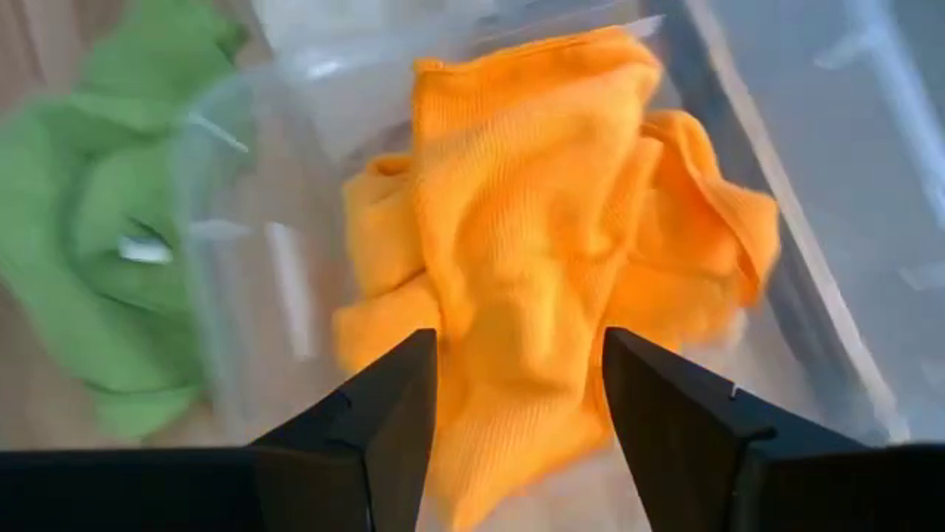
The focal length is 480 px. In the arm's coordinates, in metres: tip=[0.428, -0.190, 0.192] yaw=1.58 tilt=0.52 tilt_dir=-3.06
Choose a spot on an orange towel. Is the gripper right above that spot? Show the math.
Orange towel: at (555, 226)
Where the gripper would land: (515, 347)
Gap right in the picture ~ 0.015 m
Gap up in the picture ~ 0.046 m
Picture right, in the arm's axes = (cos(yaw), sin(yaw)) = (cos(1.58), sin(1.58)) = (-0.009, 1.000)
Picture up, in the arm's axes = (-sin(yaw), cos(yaw)) = (-1.000, -0.009)
Move = gap right * picture right + gap up * picture up = 0.015 * (-0.009, 1.000) + 0.046 * (-1.000, -0.009) = (-0.046, 0.015) m
New position = tip + move = (0.428, -0.190) + (-0.046, 0.015) = (0.382, -0.175) m
Length of the move = sqrt((-0.046)**2 + 0.015**2) = 0.048 m
Lined up (within 0.02 m)? 0.048 >= 0.02, so no
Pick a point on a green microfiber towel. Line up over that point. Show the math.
Green microfiber towel: at (86, 179)
Where the gripper would land: (515, 347)
Gap right in the picture ~ -0.250 m
Gap up in the picture ~ 0.094 m
Picture right, in the arm's axes = (cos(yaw), sin(yaw)) = (cos(1.58), sin(1.58)) = (-0.009, 1.000)
Picture up, in the arm's axes = (-sin(yaw), cos(yaw)) = (-1.000, -0.009)
Move = gap right * picture right + gap up * picture up = -0.250 * (-0.009, 1.000) + 0.094 * (-1.000, -0.009) = (-0.092, -0.251) m
New position = tip + move = (0.428, -0.190) + (-0.092, -0.251) = (0.336, -0.441) m
Length of the move = sqrt((-0.092)**2 + (-0.251)**2) = 0.267 m
Lined up before moving (within 0.02 m)? 0.267 >= 0.02, so no
